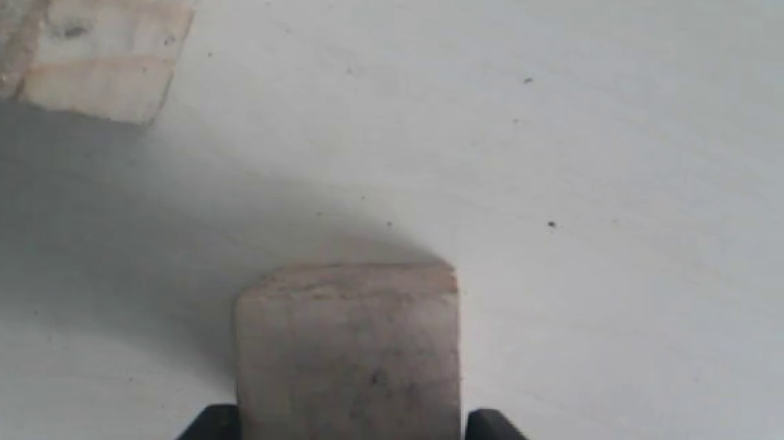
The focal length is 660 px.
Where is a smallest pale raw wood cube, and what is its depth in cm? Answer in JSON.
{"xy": [349, 358], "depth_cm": 10.7}
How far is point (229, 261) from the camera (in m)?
0.154
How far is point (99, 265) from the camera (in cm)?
15.9
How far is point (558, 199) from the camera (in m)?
0.141
